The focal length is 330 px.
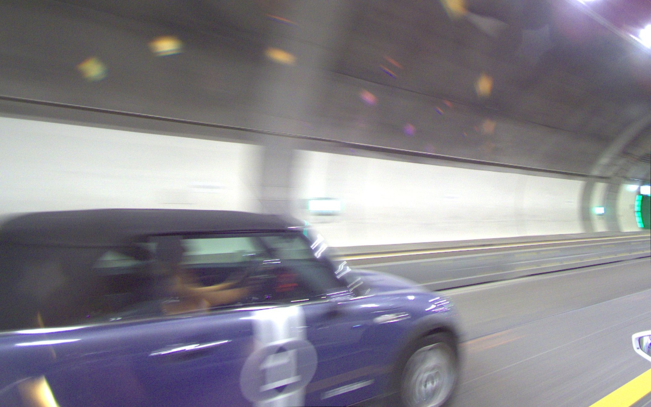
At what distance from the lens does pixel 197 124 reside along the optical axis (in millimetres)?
8582

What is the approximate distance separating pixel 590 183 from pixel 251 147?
68.4 ft

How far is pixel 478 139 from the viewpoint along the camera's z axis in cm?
1381

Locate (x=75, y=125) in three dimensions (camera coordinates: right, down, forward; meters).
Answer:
(-5.61, -1.72, 7.42)

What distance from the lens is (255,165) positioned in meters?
9.71

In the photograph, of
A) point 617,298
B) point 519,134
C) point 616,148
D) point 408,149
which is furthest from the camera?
point 616,148

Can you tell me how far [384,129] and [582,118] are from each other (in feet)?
36.4

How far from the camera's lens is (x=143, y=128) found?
805 cm

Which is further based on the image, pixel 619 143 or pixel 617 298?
pixel 619 143

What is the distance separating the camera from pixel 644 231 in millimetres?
21960

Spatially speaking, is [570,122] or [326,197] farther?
[570,122]

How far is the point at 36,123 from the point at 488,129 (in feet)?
47.4

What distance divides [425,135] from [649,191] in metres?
23.9

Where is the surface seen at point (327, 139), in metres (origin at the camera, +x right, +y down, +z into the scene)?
(-0.01, -2.00, 10.51)

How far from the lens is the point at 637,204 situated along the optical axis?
83.5ft

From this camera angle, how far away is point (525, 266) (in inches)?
281

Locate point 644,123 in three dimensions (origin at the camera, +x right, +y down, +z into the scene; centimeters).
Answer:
(1741, -433, 1837)

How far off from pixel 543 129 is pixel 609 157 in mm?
8076

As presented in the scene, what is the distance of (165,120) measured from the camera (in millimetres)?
8220

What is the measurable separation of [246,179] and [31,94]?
16.0ft

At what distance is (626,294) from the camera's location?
19.5 ft

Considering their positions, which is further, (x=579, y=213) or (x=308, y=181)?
(x=579, y=213)

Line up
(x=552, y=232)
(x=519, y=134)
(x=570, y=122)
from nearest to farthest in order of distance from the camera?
(x=519, y=134) < (x=570, y=122) < (x=552, y=232)
